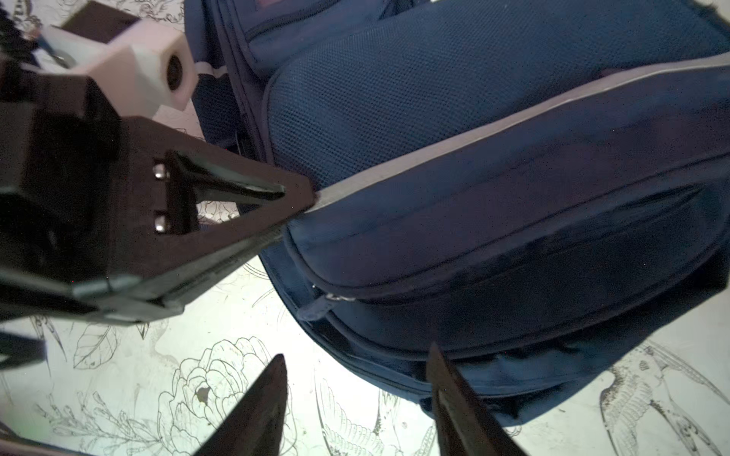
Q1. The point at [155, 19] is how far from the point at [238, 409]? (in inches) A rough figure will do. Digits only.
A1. 15

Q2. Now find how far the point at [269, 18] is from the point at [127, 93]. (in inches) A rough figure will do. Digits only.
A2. 4

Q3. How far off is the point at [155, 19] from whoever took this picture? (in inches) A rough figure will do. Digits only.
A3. 11

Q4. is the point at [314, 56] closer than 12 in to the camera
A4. Yes.

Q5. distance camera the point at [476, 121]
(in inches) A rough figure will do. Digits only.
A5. 5

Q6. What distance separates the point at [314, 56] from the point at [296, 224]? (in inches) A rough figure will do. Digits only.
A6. 4

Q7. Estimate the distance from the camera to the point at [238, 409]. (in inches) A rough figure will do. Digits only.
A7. 3

